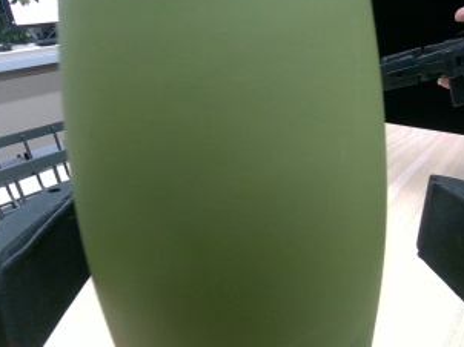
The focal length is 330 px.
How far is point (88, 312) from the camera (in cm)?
24.0
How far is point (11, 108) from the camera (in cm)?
141.0
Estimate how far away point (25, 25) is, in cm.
165.6
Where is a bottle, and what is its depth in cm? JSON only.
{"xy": [222, 163], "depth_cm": 4.4}
